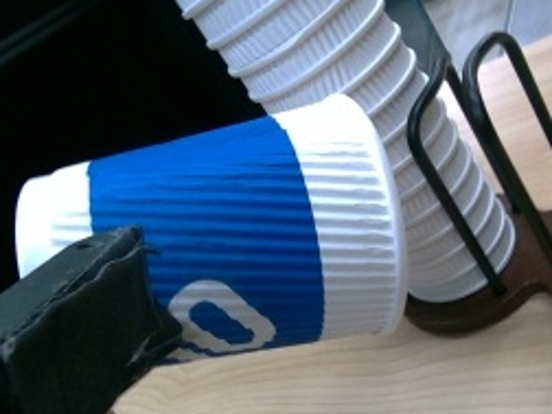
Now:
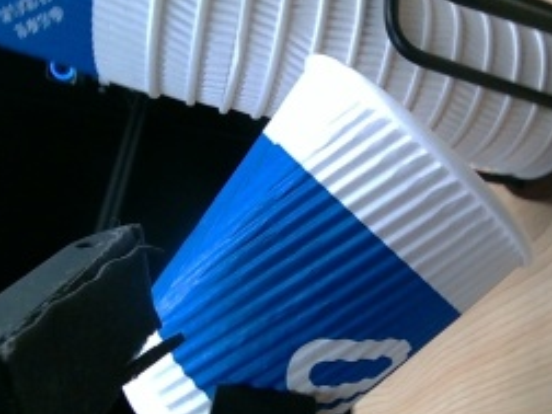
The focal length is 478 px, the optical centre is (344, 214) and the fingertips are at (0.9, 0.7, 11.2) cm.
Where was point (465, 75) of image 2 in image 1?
[436, 187]
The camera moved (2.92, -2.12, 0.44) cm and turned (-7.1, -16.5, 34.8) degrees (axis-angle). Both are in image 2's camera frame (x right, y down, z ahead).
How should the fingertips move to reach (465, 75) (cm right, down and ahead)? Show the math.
In image 1: (436, 187)
Lens distortion: small
With the camera's turn undone = (436, 187) rotated by (7.1, 16.5, -34.8) degrees = (530, 27)
Disparity in x = 530 - 465 = 65 px
Pixels from centre = 530 - 344 = 186 px
Depth = (focal length * move right - pixels from centre * move ahead) / disparity = (478 * 2.92 - 186 * 0.44) / 65 = (1395.76 - 81.84) / 65 = 1313.92 / 65 = 20.2 cm
Right of the camera = (x - centre x) * depth / focal length = (465 - 344) * 20.2 / 478 = 5.1 cm
Down from the camera = (y - centre y) * depth / focal length = (75 - 214) * 20.2 / 478 = -5.9 cm
From the fingertips = (right, down, depth) - fingertips = (5.1, -5.9, 20.2) - (0.9, 0.7, 11.2) = (4.2, -6.6, 9.0) cm
If I closed now, would that point be between the fingertips? no
